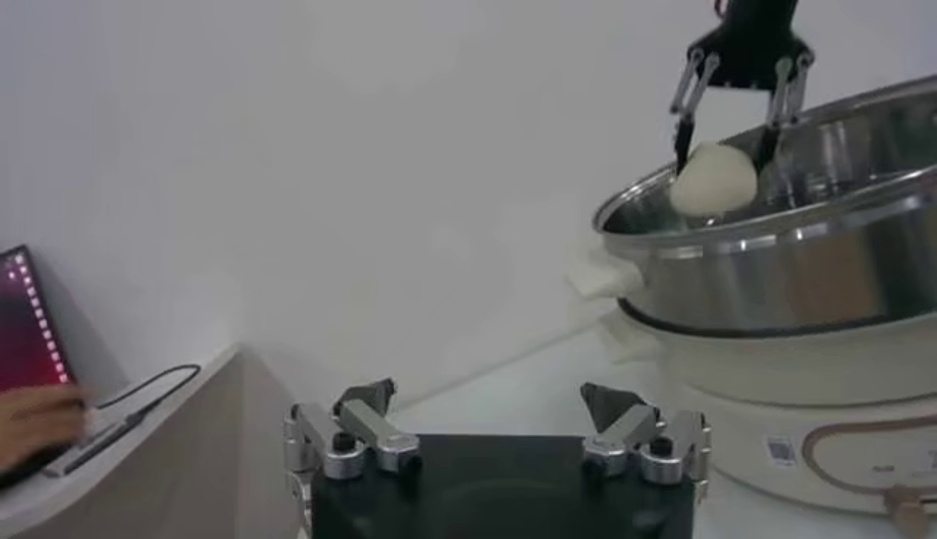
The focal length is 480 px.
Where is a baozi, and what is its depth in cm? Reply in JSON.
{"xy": [713, 177], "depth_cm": 39.7}
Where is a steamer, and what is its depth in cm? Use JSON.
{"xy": [791, 264], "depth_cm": 27.5}
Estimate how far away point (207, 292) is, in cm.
71.0
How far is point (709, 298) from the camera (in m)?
0.32
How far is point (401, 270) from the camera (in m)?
0.71
